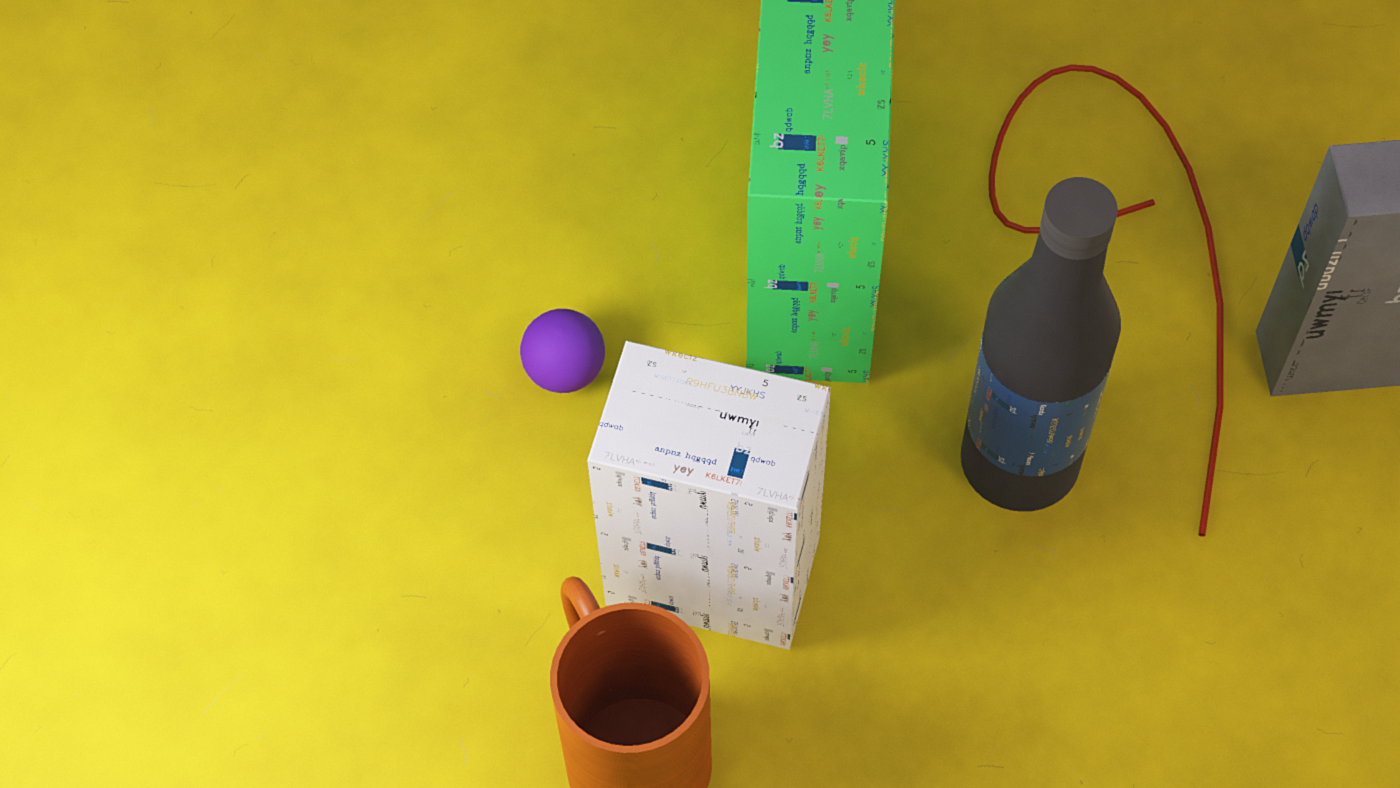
**Question:** the depth at the mug at (630, 696) in centimeters? Just the number.
**Answer:** 109.8

**Question:** distance from camera to the spot at (722, 593) in centimeters? Just the number.
**Answer:** 107.7

**Question:** Find the distance between the box at (818, 186) and the bottle at (1045, 356). (Unit: centimeters) Just the number.
**Answer:** 12.6

